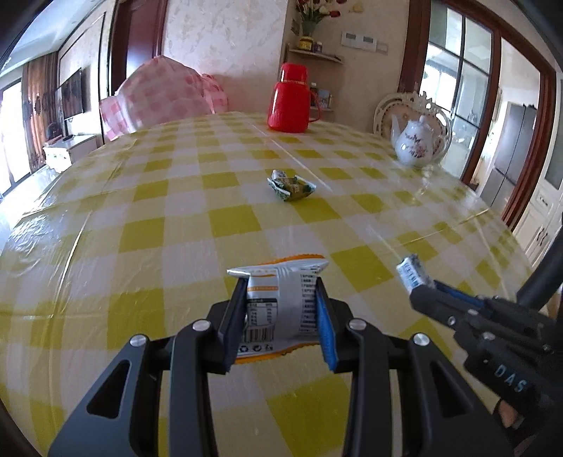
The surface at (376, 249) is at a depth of 9.7 inches.
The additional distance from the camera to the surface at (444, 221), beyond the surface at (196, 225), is 3.7 inches.
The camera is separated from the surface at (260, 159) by 16.8 inches.
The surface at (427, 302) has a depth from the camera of 4.4 inches.
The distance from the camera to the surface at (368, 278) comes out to 8.2 inches.
